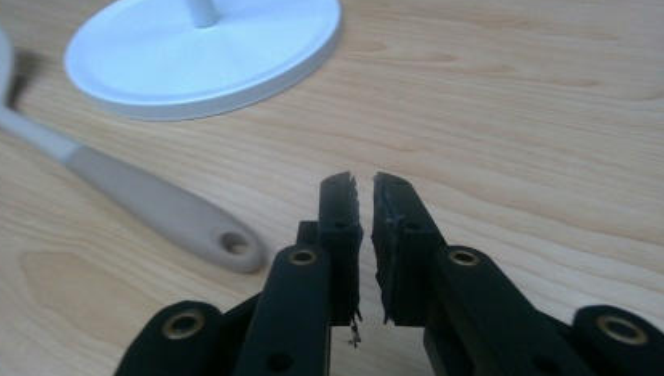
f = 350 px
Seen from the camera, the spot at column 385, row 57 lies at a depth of 0.241 meters.
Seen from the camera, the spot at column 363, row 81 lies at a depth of 0.226 meters.
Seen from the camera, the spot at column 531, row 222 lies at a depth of 0.155 meters.
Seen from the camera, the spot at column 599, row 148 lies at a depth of 0.179 meters.
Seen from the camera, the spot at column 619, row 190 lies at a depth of 0.163 meters.
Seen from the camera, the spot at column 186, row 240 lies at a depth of 0.147 meters.
